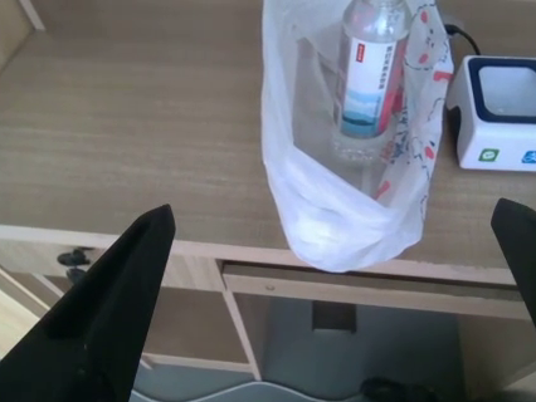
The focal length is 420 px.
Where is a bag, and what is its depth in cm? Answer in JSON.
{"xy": [344, 151], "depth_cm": 41.7}
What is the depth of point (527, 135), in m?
0.391
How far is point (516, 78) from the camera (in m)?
0.416
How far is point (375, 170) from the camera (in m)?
0.421
